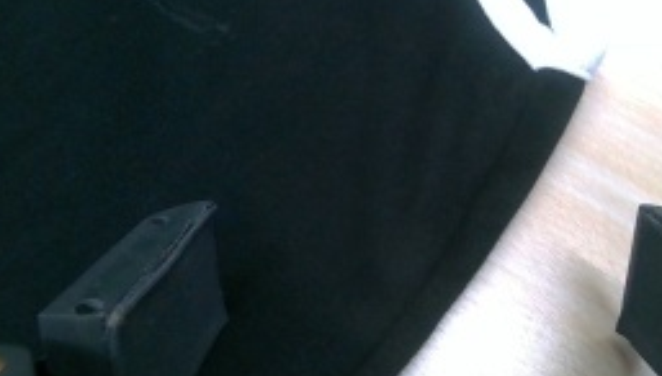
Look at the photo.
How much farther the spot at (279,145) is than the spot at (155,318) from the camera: fifty-three millimetres.
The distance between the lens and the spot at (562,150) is one hundred twenty-four millimetres.
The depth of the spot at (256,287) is one hundred eleven millimetres.
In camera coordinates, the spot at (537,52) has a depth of one hundred thirty-two millimetres.
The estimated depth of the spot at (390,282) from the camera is one hundred twelve millimetres.
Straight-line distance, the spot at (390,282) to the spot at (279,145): thirty-nine millimetres.
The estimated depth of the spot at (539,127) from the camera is one hundred twenty-four millimetres.
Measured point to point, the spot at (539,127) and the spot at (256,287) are seventy-one millimetres apart.
